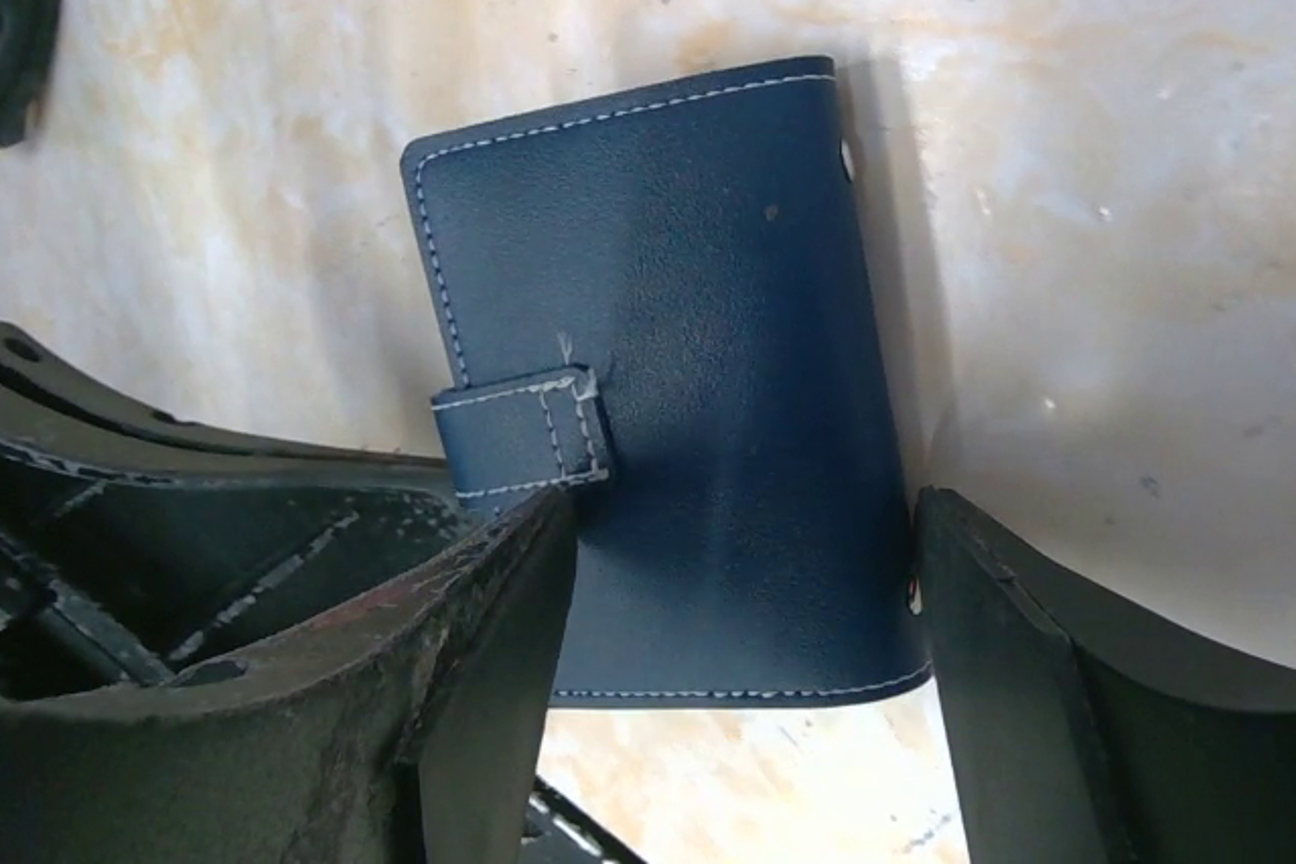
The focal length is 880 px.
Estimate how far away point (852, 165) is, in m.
0.15
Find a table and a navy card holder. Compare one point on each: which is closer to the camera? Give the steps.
Table: at (1230, 195), depth: about 11.3 cm
Navy card holder: at (704, 297), depth: about 14.0 cm
Compare the depths: 11.3 < 14.0
Answer: table
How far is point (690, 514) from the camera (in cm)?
14.9
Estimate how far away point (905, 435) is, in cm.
15.3
